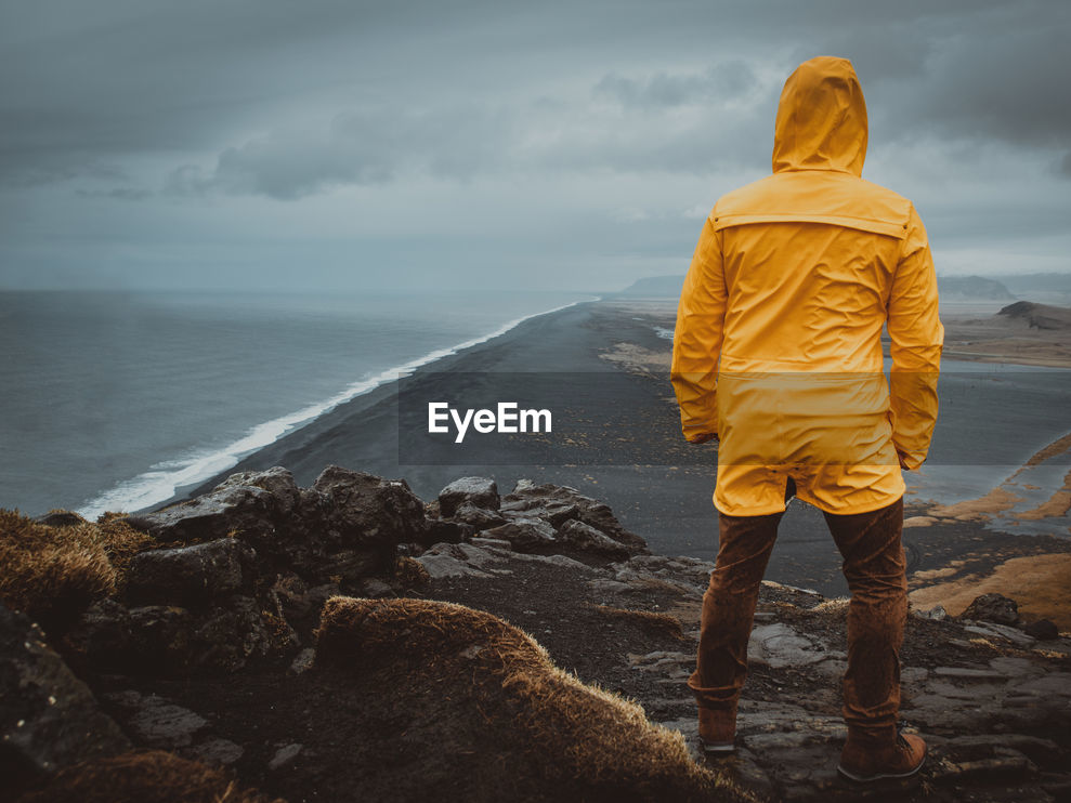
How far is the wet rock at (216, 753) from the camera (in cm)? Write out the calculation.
Endpoints: (182, 749), (242, 756)
True span ≈ 23.7 cm
Apparent span = √((242 − 182)² + (756 − 749)²) = 60 px
Focal length ≈ 700 px
Distance from the camera = focal length × true span / apparent span = 700 × 23.7 / 60 = 276.5 cm
